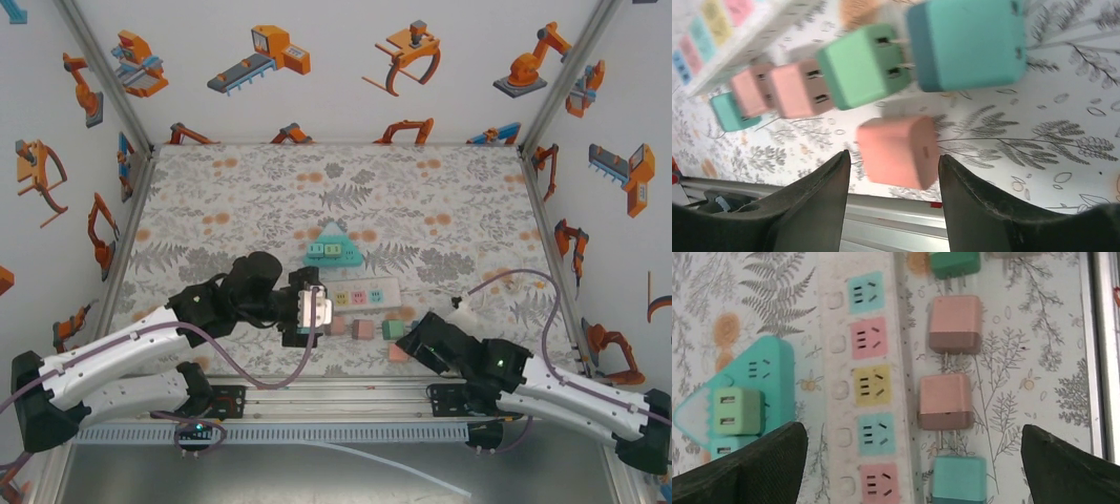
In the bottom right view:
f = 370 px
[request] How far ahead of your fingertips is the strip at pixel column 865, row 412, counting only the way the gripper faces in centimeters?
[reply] 10.6 centimetres
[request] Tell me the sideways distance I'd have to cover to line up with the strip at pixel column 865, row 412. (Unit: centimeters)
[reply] left by 4.0 centimetres
